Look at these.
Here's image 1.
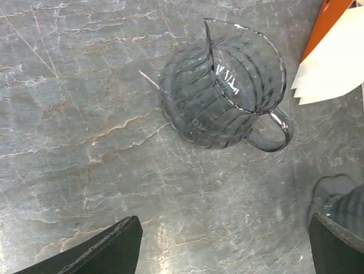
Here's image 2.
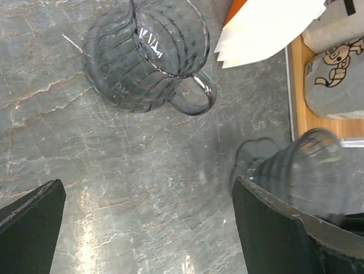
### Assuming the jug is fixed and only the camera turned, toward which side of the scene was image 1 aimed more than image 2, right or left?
left

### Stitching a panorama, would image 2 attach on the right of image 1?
yes

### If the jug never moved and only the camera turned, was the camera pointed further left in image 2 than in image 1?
no

